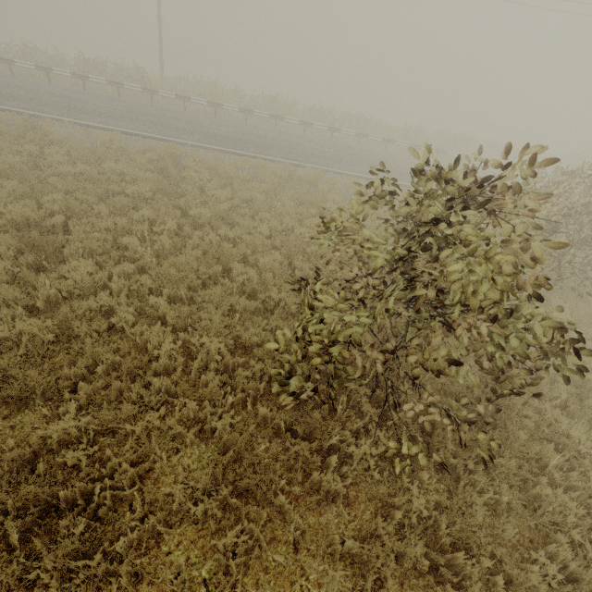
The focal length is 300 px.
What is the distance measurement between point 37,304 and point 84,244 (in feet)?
5.62

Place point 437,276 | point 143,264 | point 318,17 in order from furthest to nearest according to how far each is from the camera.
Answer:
point 318,17
point 143,264
point 437,276

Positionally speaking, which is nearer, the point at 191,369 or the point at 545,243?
the point at 545,243

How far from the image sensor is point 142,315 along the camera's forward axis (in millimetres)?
5590

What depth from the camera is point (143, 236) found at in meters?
7.48

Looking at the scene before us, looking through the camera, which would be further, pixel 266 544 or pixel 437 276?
pixel 266 544

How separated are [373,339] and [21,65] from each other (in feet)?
84.8

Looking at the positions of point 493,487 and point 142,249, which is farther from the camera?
point 142,249

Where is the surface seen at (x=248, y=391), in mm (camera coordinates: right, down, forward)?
(-732, 1471, 4547)

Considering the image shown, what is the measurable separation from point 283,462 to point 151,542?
1.67 metres

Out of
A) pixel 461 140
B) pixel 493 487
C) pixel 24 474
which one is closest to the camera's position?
pixel 24 474

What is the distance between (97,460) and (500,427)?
6029 millimetres

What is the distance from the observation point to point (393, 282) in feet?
14.3

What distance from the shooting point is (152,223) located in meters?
7.80

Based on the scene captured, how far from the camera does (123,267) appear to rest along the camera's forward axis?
6.04m

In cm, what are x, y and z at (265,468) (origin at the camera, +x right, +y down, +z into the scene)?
(-41, 226, 388)

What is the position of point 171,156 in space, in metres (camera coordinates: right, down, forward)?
(-4.92, -5.51, 11.71)

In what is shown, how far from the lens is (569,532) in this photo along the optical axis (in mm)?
3656

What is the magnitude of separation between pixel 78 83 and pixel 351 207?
2583cm

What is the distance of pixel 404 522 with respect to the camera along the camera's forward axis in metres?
3.75
